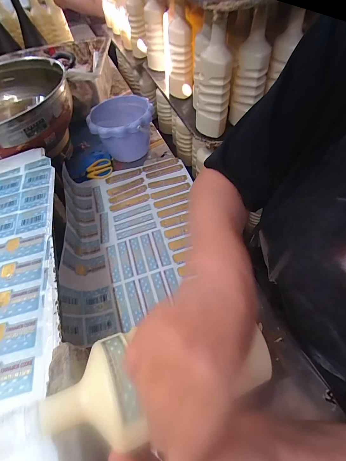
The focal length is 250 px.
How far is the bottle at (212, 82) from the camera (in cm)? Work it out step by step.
Opposite edges: (220, 13), (209, 137)
Physical size: about 28.9 cm
Size in pixels = sqrt((220 - 209)^2 + (137 - 13)^2) = 124 px
Depth = focal length * physical size / size in pixels = 250 * 28.9 / 124 = 58.3 cm
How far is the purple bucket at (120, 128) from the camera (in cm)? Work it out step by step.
Opposite edges: (124, 94), (124, 163)
Physical size: about 17.6 cm
Size in pixels = 163 - 94 = 69 px
Depth = focal length * physical size / size in pixels = 250 * 17.6 / 69 = 63.8 cm
